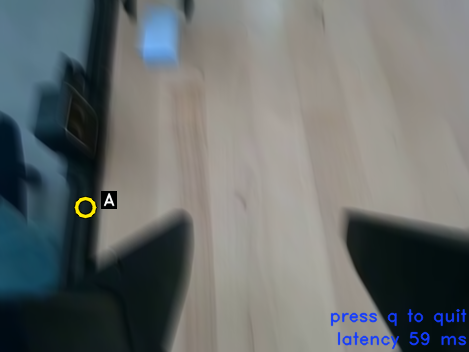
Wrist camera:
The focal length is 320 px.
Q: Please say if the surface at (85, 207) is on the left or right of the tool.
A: left
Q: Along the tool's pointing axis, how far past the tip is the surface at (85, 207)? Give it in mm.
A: 150
